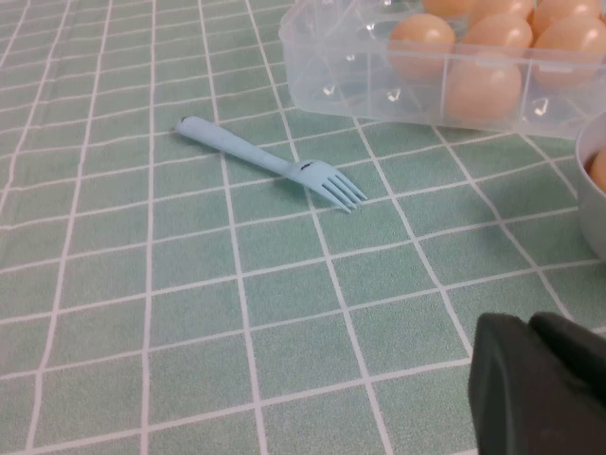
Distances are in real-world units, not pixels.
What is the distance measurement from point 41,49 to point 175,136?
0.755 ft

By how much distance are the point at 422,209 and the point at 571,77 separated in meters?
0.110

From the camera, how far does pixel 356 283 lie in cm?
27.9

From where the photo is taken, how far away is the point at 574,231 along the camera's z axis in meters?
0.296

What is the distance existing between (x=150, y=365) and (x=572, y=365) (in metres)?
0.201

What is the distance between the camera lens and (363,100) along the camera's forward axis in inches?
14.74

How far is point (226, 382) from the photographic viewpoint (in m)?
0.245

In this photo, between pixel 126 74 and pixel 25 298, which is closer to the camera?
pixel 25 298

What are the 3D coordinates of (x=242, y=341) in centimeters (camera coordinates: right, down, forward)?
(-2.8, 4.9, 25.9)

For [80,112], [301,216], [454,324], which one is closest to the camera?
[454,324]

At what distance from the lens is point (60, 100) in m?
0.456

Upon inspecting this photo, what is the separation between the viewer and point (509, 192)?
0.323m

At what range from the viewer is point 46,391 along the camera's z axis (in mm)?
254

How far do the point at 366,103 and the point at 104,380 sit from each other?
9.09 inches

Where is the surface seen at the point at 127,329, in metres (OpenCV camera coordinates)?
(-0.084, 0.045, 0.273)

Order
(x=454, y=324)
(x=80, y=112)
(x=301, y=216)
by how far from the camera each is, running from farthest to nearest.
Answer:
(x=80, y=112), (x=301, y=216), (x=454, y=324)

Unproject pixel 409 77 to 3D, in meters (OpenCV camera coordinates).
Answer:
(0.063, -0.095, 0.351)

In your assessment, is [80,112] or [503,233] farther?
[80,112]

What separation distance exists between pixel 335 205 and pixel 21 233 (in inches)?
7.23

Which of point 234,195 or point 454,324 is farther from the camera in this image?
point 234,195

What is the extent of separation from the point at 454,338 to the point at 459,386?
0.023 meters

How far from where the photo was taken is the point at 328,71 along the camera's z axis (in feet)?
1.207

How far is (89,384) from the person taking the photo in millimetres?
254
